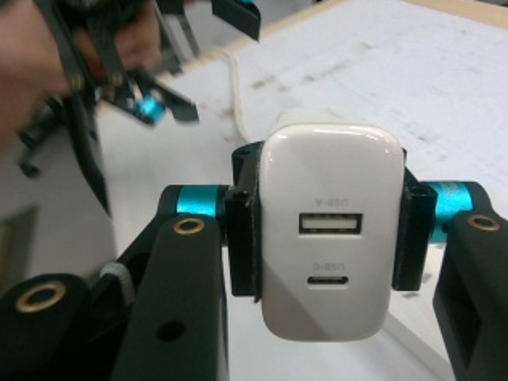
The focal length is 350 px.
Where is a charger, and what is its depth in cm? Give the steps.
Location: (331, 159)
Edge pixels: (261, 222), (396, 232)
Size in pixels = √((396 - 261)² + (232 - 222)²) = 135 px
True size ≈ 3.4 cm
Depth = focal length · true size / size in pixels = 350 · 3.4 / 135 = 8.8 cm
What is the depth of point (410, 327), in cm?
18.4
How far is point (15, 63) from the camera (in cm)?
25.0
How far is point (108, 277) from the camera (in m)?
0.070
